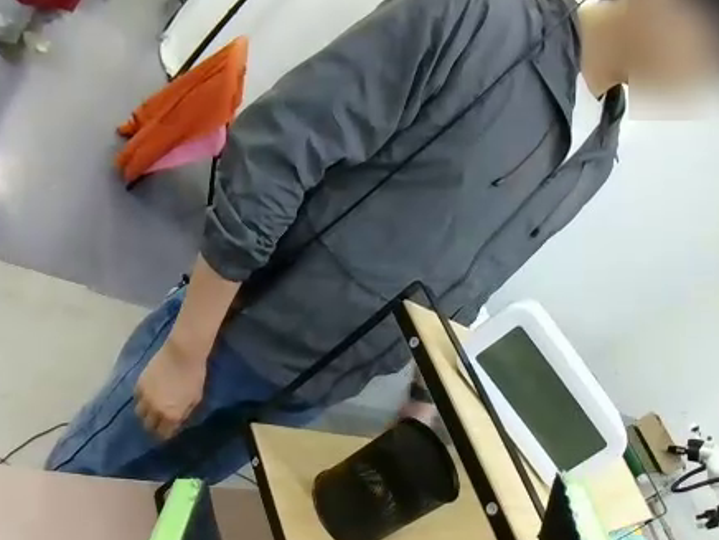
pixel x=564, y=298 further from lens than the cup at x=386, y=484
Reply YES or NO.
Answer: YES
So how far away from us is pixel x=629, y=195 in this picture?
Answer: I'd say 242 cm.
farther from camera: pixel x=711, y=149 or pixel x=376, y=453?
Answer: Pixel x=711, y=149 is the more distant one.
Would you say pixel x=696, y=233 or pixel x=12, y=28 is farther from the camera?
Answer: It's pixel x=696, y=233.
